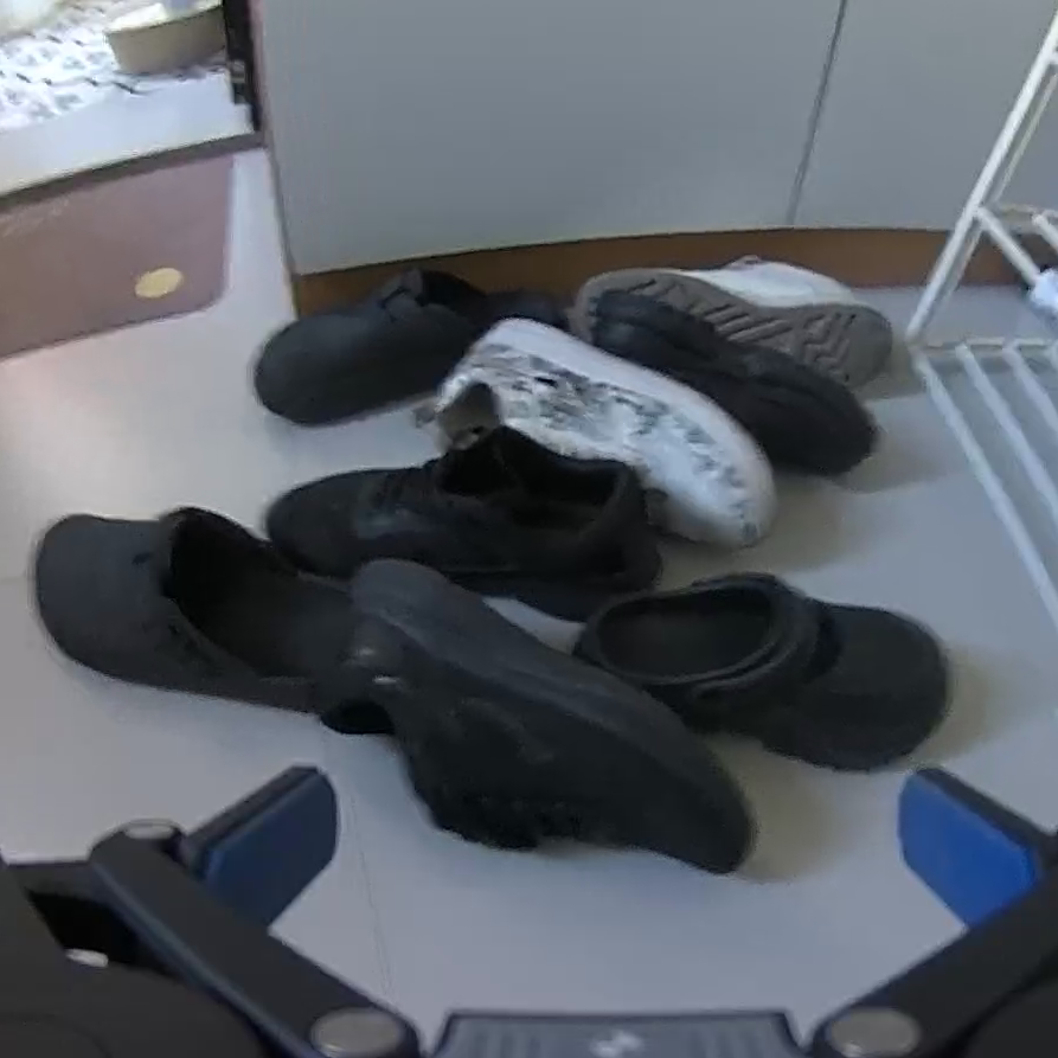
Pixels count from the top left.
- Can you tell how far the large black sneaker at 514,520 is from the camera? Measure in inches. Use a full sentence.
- The camera is separated from the large black sneaker at 514,520 by 24.0 inches.
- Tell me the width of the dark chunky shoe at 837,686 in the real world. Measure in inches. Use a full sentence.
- The dark chunky shoe at 837,686 is approximately 4.0 inches in width.
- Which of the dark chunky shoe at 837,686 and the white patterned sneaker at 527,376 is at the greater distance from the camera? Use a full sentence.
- Depth comparison of the dark chunky shoe at 837,686 and the white patterned sneaker at 527,376: the farther is the white patterned sneaker.
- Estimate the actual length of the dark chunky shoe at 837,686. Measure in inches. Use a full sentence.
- The overall length of the dark chunky shoe at 837,686 works out to 9.7 inches.
